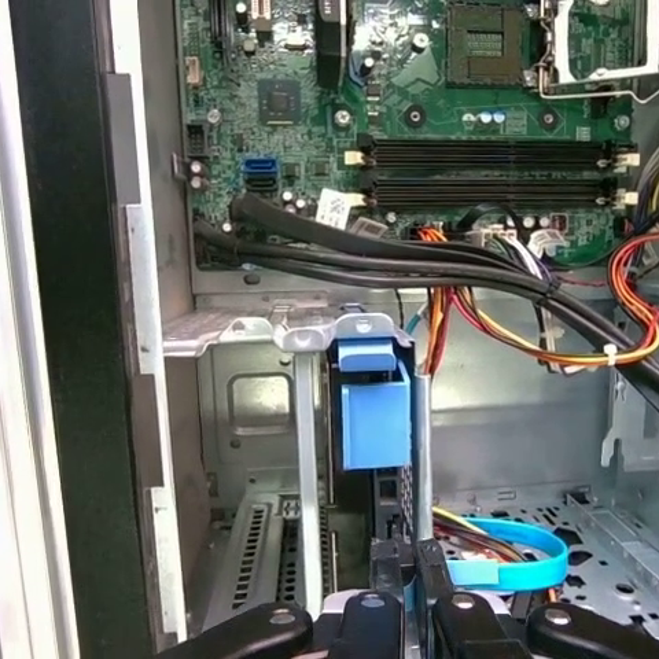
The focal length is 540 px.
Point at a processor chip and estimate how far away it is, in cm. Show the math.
Pixel: (483, 40)
Endpoints: (446, 45), (523, 45)
Span in the image = 523 - 446 = 77 px
True span ≈ 4.2 cm
Depth = focal length × true span / span in the image = 540 × 4.2 / 77 = 29.5 cm
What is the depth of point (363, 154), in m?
0.277
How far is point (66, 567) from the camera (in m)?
0.146
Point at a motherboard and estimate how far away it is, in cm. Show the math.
Pixel: (401, 106)
Endpoints: (184, 131), (628, 131)
Span in the image = 628 - 184 = 444 px
True span ≈ 24.2 cm
Depth = focal length × true span / span in the image = 540 × 24.2 / 444 = 29.4 cm
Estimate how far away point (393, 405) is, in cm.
16.6
